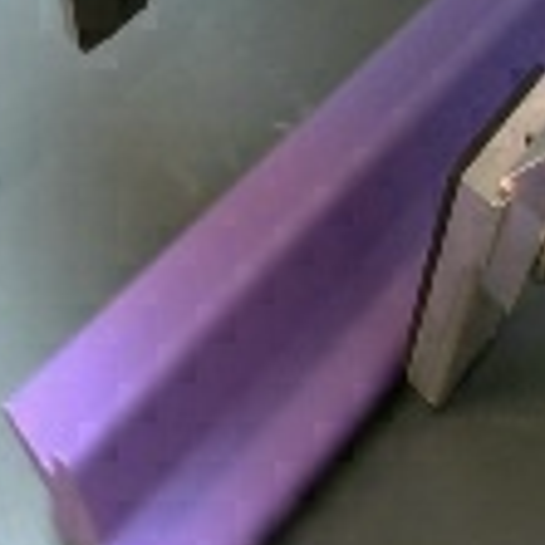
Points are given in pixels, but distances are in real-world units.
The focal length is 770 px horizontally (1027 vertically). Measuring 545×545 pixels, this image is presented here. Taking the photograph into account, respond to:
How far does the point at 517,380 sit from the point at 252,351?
4.4cm

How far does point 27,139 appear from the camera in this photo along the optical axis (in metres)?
0.20

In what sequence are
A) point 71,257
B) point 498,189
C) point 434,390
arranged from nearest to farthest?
point 498,189
point 434,390
point 71,257

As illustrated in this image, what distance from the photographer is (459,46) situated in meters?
0.16

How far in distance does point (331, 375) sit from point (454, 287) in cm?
2.7

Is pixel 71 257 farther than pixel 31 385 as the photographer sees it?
Yes

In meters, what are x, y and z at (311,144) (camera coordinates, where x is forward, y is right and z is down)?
(0.150, 0.007, -0.018)

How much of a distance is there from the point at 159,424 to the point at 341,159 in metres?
0.05

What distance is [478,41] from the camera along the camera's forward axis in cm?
16.2

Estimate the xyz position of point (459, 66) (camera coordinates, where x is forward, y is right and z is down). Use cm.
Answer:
(15.8, 3.7, -3.1)

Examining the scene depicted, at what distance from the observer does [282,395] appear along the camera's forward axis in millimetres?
135

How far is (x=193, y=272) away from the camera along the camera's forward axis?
135 mm

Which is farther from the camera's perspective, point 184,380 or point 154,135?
point 154,135

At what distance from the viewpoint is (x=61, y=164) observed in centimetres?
19.2

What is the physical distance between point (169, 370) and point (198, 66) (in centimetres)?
10.2

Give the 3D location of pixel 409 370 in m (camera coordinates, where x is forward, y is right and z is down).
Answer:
(0.137, 0.024, 0.013)

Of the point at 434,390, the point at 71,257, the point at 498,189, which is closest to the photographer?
the point at 498,189

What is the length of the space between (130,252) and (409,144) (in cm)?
6.8

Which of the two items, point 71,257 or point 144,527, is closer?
point 144,527

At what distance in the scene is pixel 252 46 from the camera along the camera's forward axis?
0.21m

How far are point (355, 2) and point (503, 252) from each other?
0.408ft

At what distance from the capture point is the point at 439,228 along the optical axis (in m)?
0.12

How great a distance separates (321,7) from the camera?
0.22 m
